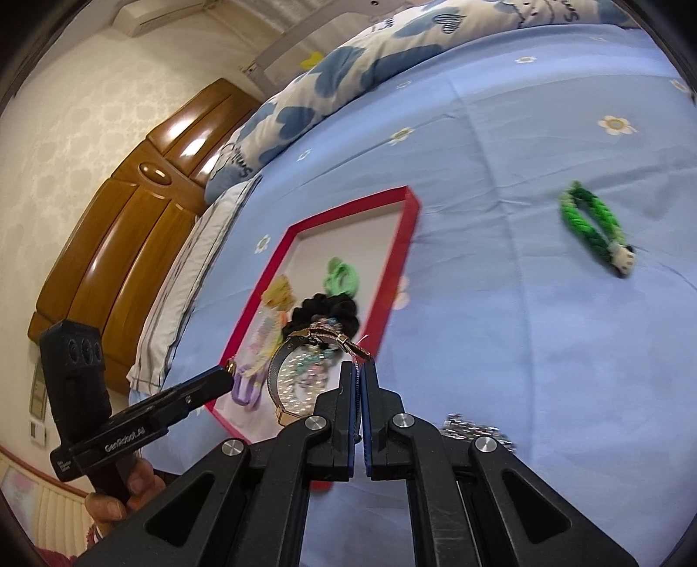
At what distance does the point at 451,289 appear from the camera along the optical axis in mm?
196

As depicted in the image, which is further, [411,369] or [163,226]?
[163,226]

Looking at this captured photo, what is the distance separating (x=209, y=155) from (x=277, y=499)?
1.476m

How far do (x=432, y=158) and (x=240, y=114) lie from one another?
1527 millimetres

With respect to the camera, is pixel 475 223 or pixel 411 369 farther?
pixel 475 223

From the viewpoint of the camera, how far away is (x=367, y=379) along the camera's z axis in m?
0.108

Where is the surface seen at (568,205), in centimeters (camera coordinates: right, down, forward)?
(16.5, -7.2, 14.8)

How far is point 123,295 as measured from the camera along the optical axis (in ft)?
2.451

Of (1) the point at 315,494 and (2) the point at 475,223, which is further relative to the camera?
(2) the point at 475,223

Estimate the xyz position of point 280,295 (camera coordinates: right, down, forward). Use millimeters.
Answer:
(-87, -4, 309)

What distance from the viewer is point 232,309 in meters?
0.428

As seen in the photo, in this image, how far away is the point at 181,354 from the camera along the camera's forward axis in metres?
0.503

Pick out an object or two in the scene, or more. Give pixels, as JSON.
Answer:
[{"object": "wristwatch", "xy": [287, 418]}, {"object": "green braided bracelet", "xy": [592, 227]}]

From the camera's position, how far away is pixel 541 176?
184mm

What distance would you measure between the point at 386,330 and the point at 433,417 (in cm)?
8.2

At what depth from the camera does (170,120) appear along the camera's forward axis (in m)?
0.911

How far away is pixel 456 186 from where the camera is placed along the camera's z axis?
0.247 meters

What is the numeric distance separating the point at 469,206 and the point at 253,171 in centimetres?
88.0
